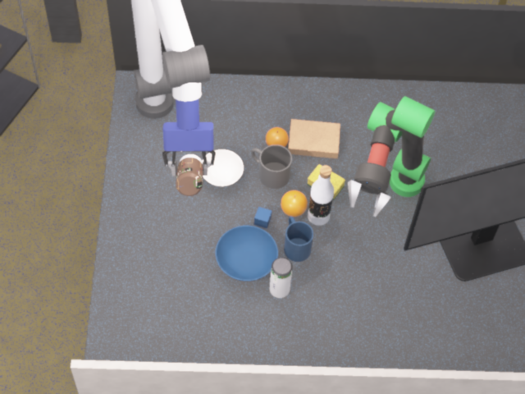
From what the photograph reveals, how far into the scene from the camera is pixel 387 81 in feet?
10.47

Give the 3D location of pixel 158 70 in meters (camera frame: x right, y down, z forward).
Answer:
(-0.285, -0.348, 2.962)

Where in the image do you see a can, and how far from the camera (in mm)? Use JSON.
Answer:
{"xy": [280, 277], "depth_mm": 2710}

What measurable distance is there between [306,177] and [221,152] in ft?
0.81

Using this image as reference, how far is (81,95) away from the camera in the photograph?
12.867ft

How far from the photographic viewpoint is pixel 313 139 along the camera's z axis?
3041mm

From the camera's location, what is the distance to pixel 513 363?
274.1cm

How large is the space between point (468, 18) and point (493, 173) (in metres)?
0.66

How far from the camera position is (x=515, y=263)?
2878 millimetres

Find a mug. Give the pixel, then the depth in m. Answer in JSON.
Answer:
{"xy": [298, 240], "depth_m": 2.899}

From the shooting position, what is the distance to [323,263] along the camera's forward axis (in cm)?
287.2

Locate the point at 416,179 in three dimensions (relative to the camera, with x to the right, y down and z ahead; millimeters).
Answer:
(415, -48, 2906)

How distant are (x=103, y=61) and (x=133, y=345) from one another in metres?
1.57

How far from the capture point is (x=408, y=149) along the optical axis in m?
2.73

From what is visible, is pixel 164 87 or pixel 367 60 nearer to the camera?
pixel 164 87

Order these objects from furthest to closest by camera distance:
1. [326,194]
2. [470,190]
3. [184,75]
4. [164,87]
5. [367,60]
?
1. [367,60]
2. [164,87]
3. [326,194]
4. [470,190]
5. [184,75]

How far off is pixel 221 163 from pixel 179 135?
1.778 ft

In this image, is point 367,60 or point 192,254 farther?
point 367,60

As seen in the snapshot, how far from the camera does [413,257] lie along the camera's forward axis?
9.480 feet
